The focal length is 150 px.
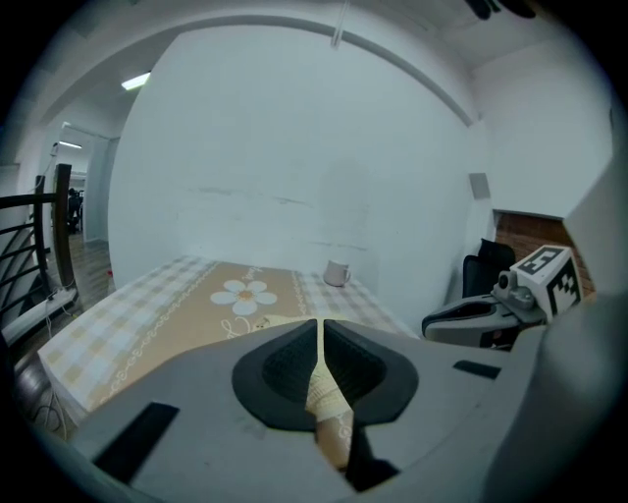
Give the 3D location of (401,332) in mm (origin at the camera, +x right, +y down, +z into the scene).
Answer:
(228, 220, 334)

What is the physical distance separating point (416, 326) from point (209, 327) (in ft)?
4.258

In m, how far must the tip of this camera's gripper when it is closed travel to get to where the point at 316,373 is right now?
0.168

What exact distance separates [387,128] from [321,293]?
31.59 inches

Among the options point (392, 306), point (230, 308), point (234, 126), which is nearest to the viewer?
point (230, 308)

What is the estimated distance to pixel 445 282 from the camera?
91.1cm

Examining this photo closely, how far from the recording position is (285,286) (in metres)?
0.478

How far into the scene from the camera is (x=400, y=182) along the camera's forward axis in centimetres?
63.2

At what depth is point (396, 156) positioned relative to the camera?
59.6cm

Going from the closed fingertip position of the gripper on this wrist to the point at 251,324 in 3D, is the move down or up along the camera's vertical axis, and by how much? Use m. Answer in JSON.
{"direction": "down", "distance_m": 0.104}

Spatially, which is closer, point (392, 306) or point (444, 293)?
point (392, 306)

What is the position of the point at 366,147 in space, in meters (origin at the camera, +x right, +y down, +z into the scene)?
(0.222, -0.454, 0.559)

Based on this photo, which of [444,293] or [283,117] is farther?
[444,293]

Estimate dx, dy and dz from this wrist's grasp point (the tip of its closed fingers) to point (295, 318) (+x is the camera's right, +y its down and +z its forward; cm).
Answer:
(-5.6, 10.7, 21.7)

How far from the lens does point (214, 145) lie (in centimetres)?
43.6

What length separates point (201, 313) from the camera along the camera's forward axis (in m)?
0.265

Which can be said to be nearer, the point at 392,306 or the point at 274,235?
the point at 274,235

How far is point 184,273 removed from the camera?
39.0 cm

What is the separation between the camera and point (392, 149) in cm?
58.4

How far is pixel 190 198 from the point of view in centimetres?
46.5

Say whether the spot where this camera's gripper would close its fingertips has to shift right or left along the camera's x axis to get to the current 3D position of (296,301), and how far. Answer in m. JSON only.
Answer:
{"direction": "left", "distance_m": 0.063}

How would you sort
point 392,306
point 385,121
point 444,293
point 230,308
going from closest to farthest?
point 230,308
point 385,121
point 392,306
point 444,293

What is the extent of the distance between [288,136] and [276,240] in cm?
42.0

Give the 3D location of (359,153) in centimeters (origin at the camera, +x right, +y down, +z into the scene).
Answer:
(18.7, -41.8, 56.0)

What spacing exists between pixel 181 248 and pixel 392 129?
3.658 feet

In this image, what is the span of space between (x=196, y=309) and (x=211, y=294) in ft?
0.239

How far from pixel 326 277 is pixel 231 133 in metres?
0.683
